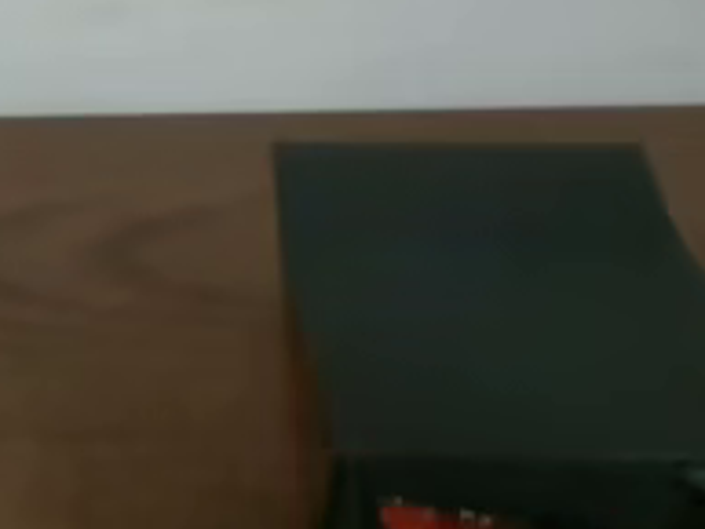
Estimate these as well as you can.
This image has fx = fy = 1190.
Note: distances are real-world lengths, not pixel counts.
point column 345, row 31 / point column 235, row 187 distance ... 12 centimeters.
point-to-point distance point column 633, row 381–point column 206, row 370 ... 18 centimeters.
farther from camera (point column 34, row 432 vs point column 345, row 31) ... Point column 345, row 31.
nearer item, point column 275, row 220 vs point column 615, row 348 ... Point column 615, row 348.
